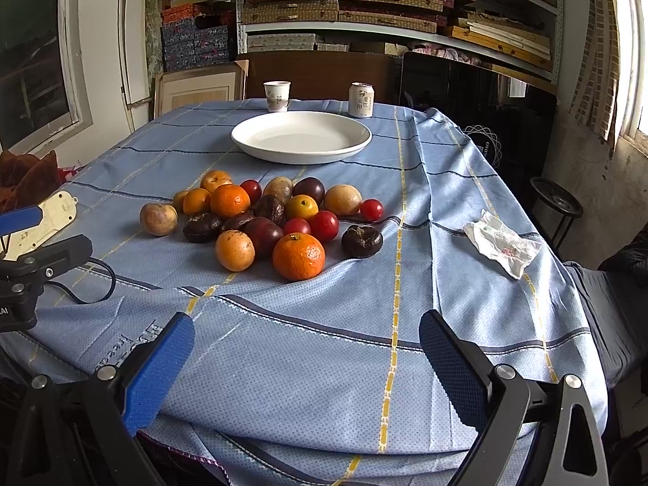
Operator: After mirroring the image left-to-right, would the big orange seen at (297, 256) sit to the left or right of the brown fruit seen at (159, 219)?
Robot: left
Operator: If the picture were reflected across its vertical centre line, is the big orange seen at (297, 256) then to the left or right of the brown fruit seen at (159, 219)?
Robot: left
